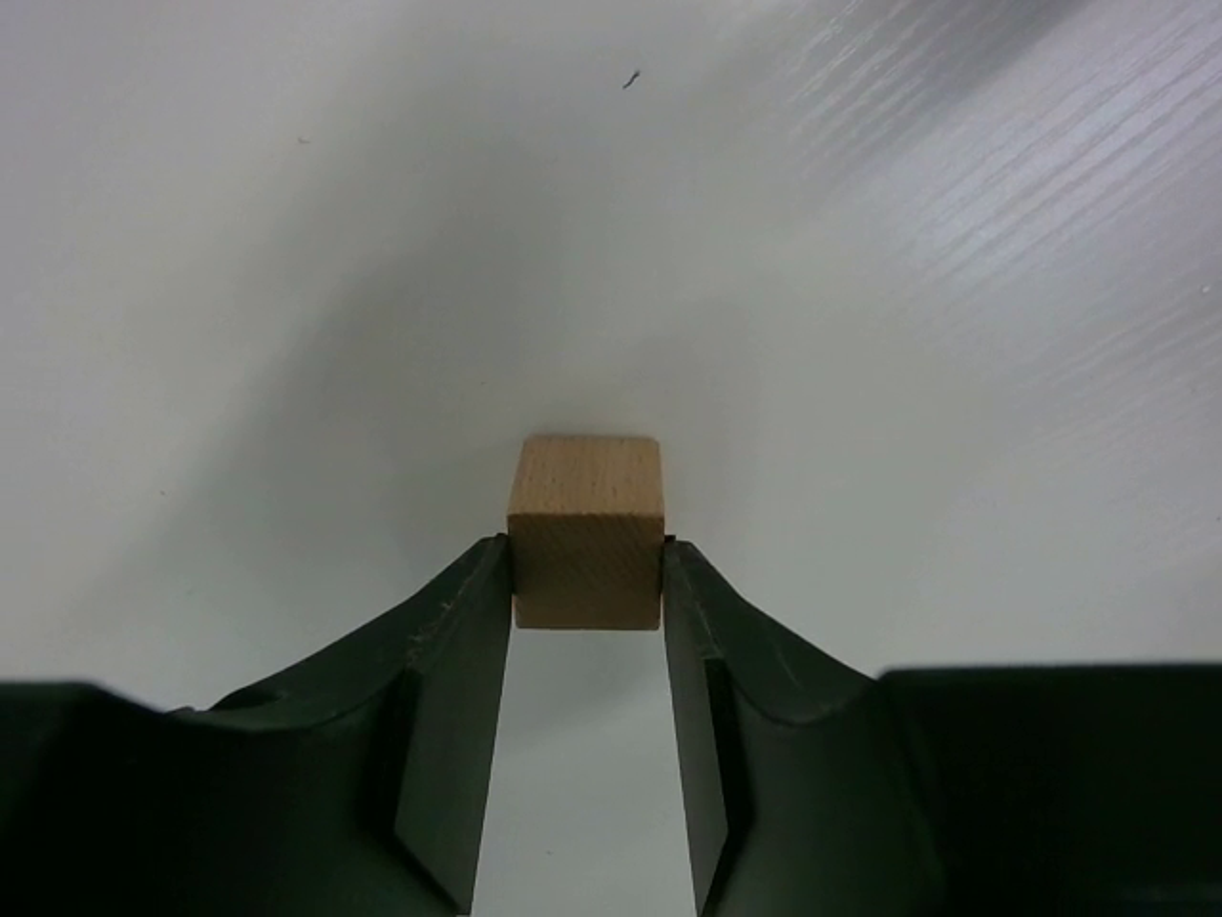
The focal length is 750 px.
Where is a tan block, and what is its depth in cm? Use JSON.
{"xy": [587, 516], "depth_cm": 13.9}
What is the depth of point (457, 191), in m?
0.14
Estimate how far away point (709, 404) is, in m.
0.16
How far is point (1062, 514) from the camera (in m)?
0.17
